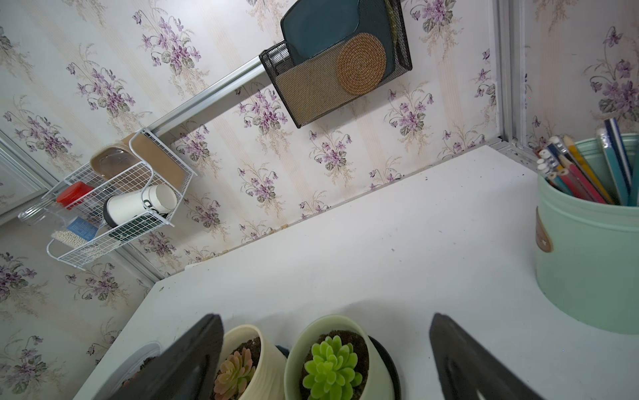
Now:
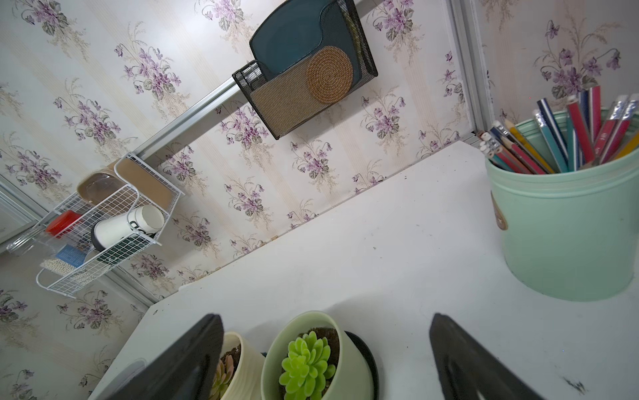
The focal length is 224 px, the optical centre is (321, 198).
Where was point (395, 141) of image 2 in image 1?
[418, 139]
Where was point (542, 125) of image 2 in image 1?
[606, 146]
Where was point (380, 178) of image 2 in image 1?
[398, 176]
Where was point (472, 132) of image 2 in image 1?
[499, 137]
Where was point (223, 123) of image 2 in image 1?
[241, 105]
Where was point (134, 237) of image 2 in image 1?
[147, 216]
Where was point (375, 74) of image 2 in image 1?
[409, 68]
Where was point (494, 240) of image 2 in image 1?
[527, 258]
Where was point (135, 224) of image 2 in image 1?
[148, 203]
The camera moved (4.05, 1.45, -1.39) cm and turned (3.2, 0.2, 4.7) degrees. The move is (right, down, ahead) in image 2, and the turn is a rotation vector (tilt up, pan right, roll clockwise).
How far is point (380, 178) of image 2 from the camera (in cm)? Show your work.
Match in image 1: (398, 176)
Lens distortion: small
Corrected for the turn = (398, 176) rotated by (-3.2, -0.2, -4.7) degrees = (395, 182)
Shift in x = 395 − 380 = 15 px
Pixels from centre = 395 − 321 = 74 px
Depth = (focal length × move right − pixels from centre × move ahead) ÷ shift = (224 × 4.05 − 74 × (-1.39)) ÷ 15 = (907.2 − (-102.86)) ÷ 15 = 1010.06 ÷ 15 = 67.3 cm
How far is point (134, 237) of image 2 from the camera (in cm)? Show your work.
Match in image 1: (147, 216)
Lens distortion: small
Corrected for the turn = (147, 216) rotated by (-3.2, -0.2, -4.7) degrees = (147, 243)
Shift in x = 147 − 134 = 13 px
Pixels from centre = 147 − 321 = -174 px
Depth = (focal length × move right − pixels from centre × move ahead) ÷ shift = (224 × 4.05 − (-174) × (-1.39)) ÷ 13 = (907.2 − 241.86) ÷ 13 = 665.34 ÷ 13 = 51.2 cm
